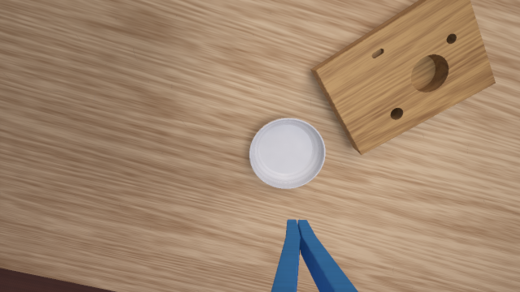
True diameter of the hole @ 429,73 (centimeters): 3.0 cm
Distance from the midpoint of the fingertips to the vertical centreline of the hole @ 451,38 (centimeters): 16.3 cm
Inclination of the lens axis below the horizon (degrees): 70 deg
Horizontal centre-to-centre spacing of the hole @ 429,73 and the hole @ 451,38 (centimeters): 2.8 cm
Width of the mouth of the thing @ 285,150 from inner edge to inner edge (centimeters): 7.0 cm
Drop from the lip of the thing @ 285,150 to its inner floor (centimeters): 1.4 cm
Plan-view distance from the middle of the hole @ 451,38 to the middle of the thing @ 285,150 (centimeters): 15.9 cm
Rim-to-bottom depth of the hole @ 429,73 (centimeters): 1.6 cm
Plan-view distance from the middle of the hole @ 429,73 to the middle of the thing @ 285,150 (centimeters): 13.5 cm
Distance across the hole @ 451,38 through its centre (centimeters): 0.7 cm
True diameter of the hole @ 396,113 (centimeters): 1.1 cm
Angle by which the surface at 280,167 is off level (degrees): 0 deg
